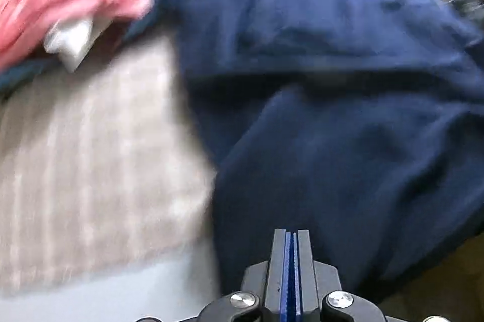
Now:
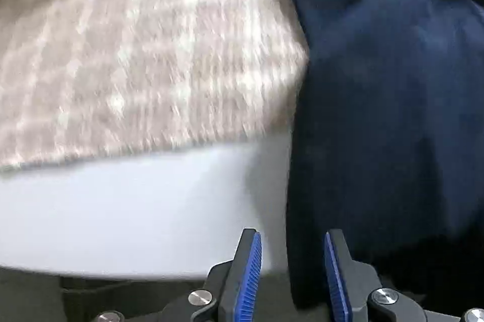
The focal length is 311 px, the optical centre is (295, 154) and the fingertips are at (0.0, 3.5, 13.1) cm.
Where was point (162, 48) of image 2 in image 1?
[112, 186]
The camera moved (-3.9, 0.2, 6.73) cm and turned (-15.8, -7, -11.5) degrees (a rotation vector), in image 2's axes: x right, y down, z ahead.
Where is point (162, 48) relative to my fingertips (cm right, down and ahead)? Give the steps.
Same point in image 1: (112, 186)
Lens distortion: too large to triangulate
Depth ≈ 18.7 cm
Right of the camera ≈ -9.0 cm
Down from the camera ≈ -7.2 cm
Offset = (right, down, depth) − fingertips = (-9.0, -7.2, 18.7) − (0.0, 3.5, 13.1) = (-9.0, -10.7, 5.6) cm
Would closing now pinch that exact spot? no
